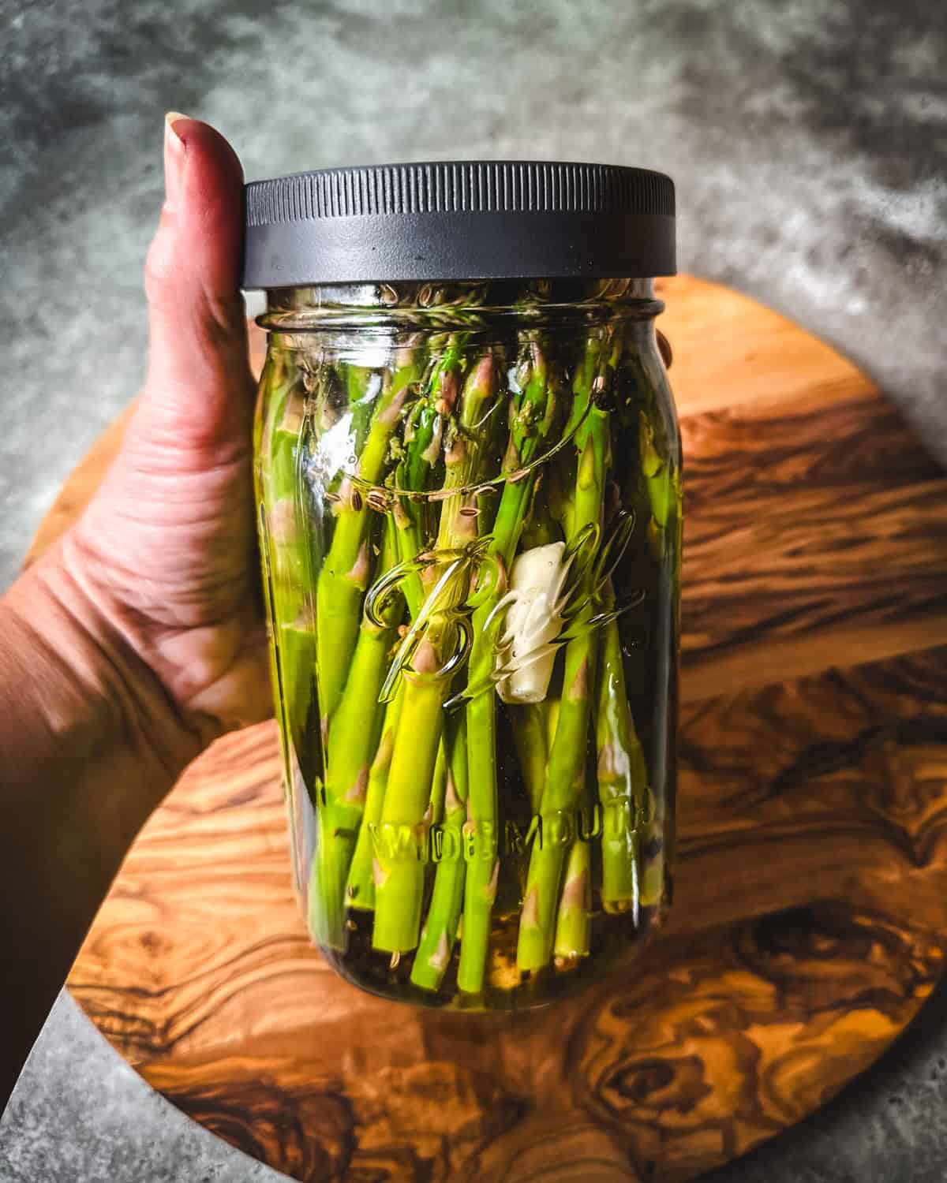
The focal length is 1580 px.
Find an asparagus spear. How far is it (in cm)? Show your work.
Location: (480, 671)
Opposite edges: (462, 988), (533, 340)
Size in the image = sqrt((533 - 462)^2 + (988 - 340)^2) = 652 px
Physical size: about 14.0 cm
Depth = focal length * physical size / size in the image = 1580 * 14.0 / 652 = 33.9 cm
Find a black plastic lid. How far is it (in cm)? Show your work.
Location: (461, 225)
Opposite edges: (248, 229), (674, 218)
Size in the image = sqrt((674 - 248)^2 + (229 - 218)^2) = 426 px
Physical size: about 8.4 cm
Depth = focal length * physical size / size in the image = 1580 * 8.4 / 426 = 31.2 cm
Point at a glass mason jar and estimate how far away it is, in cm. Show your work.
Location: (471, 580)
Opposite edges: (447, 166), (495, 1005)
Size in the image = sqrt((495 - 447)^2 + (1005 - 166)^2) = 840 px
Physical size: about 18.1 cm
Depth = focal length * physical size / size in the image = 1580 * 18.1 / 840 = 34.0 cm
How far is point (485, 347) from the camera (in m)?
0.32
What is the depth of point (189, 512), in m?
0.39
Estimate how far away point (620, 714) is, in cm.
35.1
